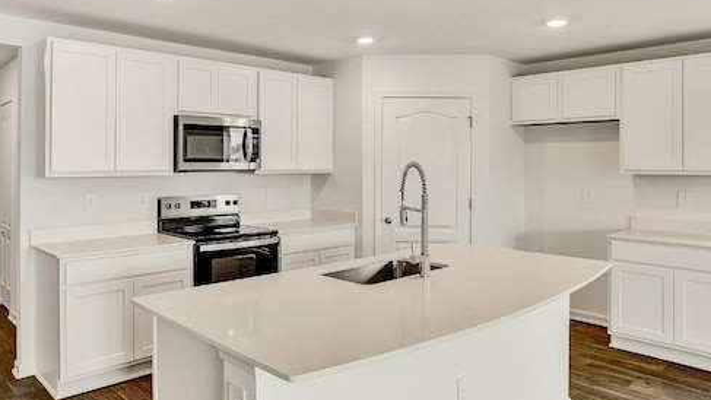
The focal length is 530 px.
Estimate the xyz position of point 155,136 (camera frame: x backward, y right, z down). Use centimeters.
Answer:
(-365, -140, -44)

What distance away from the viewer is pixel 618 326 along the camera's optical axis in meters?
4.19

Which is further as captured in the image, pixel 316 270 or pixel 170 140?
pixel 170 140

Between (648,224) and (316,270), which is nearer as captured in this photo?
(316,270)

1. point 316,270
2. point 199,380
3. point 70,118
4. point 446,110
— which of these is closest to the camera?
point 199,380

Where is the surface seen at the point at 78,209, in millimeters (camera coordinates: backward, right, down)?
(-3577, -1927, 66)

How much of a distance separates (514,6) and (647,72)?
4.87 feet

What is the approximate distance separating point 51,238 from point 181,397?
6.70 ft

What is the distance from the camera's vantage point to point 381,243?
187 inches

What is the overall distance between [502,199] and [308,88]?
200 cm

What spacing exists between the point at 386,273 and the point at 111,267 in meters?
1.69

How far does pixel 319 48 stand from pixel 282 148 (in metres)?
0.87

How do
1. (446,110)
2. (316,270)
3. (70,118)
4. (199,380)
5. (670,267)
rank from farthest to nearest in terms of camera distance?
(446,110), (670,267), (70,118), (316,270), (199,380)

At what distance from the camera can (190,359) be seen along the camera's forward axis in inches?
77.9

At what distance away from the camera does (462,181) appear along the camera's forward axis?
4.71 meters

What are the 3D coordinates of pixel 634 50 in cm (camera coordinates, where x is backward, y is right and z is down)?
(-449, 224, -121)

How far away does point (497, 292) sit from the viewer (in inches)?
89.1

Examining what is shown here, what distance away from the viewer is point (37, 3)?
9.99 feet

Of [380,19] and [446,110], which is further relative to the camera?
[446,110]

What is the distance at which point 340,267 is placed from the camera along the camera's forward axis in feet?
8.74

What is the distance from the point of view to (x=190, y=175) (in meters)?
4.19

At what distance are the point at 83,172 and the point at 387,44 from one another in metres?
2.45

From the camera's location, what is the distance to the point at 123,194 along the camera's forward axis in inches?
150
